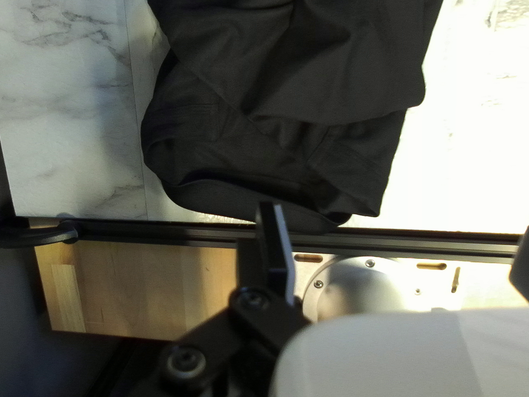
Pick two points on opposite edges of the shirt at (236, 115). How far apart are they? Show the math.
Real size: about 21.5 cm
Edges: (145, 115), (405, 115)
Size in pixels = 405 - 145 = 260 px
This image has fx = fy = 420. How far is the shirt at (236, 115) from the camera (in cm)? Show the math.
Distance from the camera = focal length * real size / size in pixels = 420 * 21.5 / 260 = 34.7 cm
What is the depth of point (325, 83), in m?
0.33
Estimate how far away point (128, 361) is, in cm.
87.7
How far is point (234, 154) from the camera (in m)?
0.38
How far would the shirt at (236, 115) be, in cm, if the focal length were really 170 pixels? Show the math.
Distance from the camera = focal length * real size / size in pixels = 170 * 21.5 / 260 = 14.1 cm
